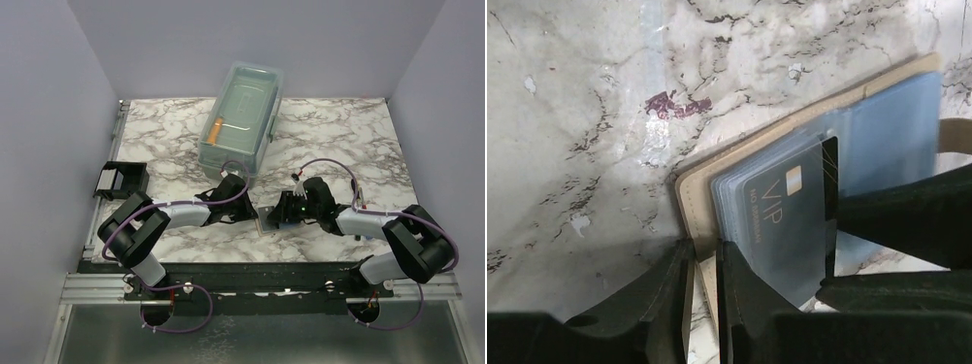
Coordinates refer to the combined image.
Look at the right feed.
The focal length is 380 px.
I need to move sideways to line up with the tan wallet near (692, 203), and the move is 4 mm left.
For alignment with the grey VIP card near (782, 226), the direction of travel is right.
Depth-wise, along the approach, the tan wallet near (692, 203) lies in front of the fingers by 9 mm.
